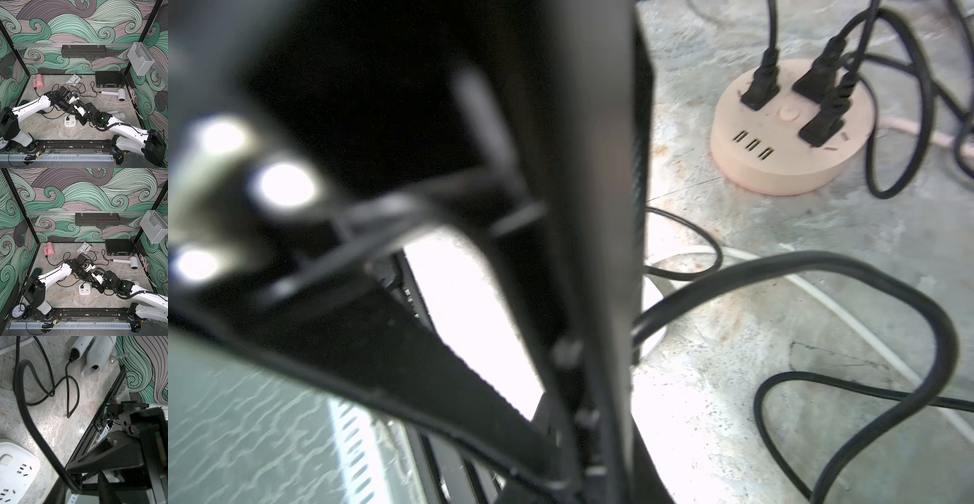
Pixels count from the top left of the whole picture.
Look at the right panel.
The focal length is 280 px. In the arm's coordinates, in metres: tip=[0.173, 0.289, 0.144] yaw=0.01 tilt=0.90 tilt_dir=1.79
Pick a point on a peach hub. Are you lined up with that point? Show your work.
Peach hub: at (791, 131)
Spot straight below the gripper: (622, 395)
Error right in the picture ≈ 0.143 m
Error up in the picture ≈ 0.177 m
Picture right, in the arm's axes = (cos(yaw), sin(yaw)) = (cos(0.01), sin(0.01)) = (1.000, 0.010)
Picture up, in the arm's axes = (-sin(yaw), cos(yaw)) = (-0.010, 1.000)
Move = error right × picture right + error up × picture up = 0.143 × (1.000, 0.010) + 0.177 × (-0.010, 1.000) = (0.141, 0.178) m
New position = tip + move = (0.173, 0.289) + (0.141, 0.178) = (0.314, 0.467) m
Distance to move = √(0.141² + 0.178²) = 0.227 m
Lined up (within 0.02 m)? 0.227 ≥ 0.02, so no
